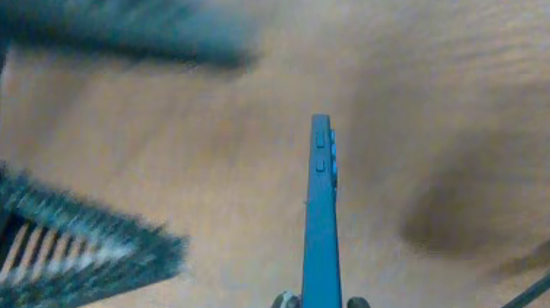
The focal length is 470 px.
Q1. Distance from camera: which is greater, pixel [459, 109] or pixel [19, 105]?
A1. pixel [19, 105]

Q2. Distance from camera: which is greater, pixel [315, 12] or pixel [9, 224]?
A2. pixel [315, 12]

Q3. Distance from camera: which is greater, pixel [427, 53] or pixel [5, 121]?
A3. pixel [5, 121]

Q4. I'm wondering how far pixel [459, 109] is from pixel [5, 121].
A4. 71.2 cm

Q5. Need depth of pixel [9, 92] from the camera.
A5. 79.0 cm

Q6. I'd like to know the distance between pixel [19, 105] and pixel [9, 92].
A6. 8.0 cm

